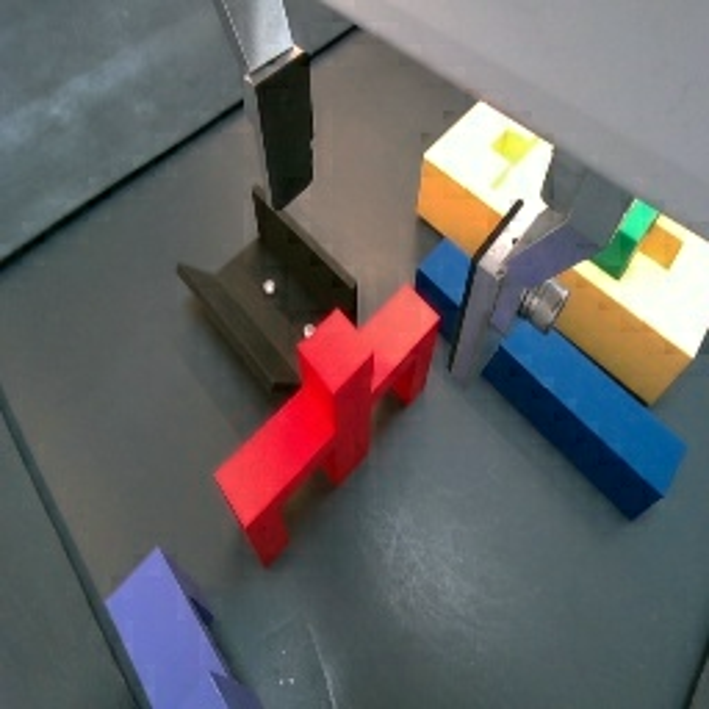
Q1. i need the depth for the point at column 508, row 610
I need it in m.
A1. Roughly 0.269 m.

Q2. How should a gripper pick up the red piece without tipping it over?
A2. Grip the raised middle block gently

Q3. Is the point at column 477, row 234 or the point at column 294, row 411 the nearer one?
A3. The point at column 294, row 411.

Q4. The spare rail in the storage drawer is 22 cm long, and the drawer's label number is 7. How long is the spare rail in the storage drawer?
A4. 22 cm

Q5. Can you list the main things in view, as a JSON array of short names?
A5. ["red block", "blue block", "purple block", "yellow block", "green piece", "black V-shaped fixture", "gripper fingers"]

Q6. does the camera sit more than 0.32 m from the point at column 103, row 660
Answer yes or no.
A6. No.

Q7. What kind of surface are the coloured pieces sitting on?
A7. A flat, dark grey surface

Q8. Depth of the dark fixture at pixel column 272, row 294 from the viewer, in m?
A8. Roughly 0.371 m.

